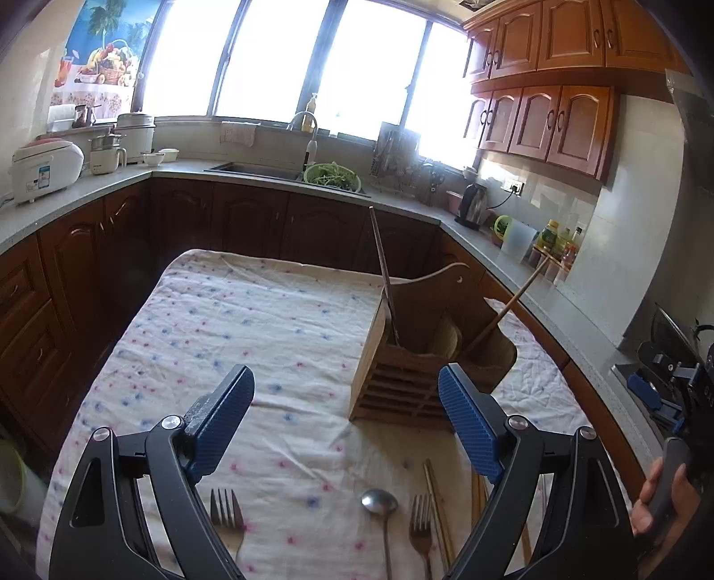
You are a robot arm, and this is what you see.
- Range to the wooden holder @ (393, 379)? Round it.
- around 0.25 meters
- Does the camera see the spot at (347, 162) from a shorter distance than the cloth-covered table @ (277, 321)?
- nope
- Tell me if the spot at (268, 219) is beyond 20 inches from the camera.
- yep
